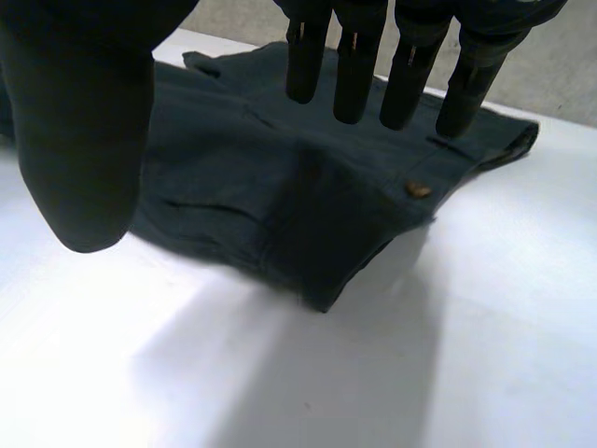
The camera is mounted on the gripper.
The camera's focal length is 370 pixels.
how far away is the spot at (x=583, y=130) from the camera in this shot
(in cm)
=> 56.0 cm
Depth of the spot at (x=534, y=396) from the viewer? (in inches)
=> 6.2 in
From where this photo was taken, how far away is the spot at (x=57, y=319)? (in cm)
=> 16.4 cm
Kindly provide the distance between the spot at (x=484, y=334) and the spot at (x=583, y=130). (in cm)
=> 55.0 cm
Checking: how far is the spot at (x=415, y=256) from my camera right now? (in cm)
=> 23.0 cm
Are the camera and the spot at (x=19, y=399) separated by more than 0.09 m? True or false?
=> True
